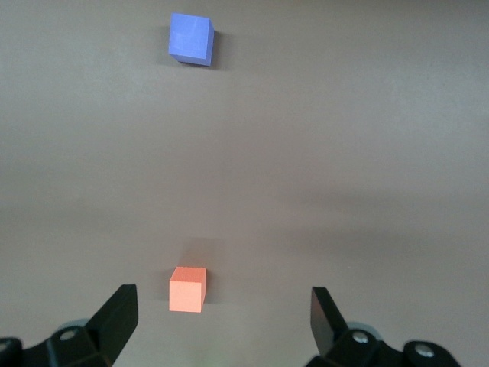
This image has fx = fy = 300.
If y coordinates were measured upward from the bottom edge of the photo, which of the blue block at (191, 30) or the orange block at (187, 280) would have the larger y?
the blue block
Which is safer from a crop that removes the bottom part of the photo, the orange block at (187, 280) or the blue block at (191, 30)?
the blue block
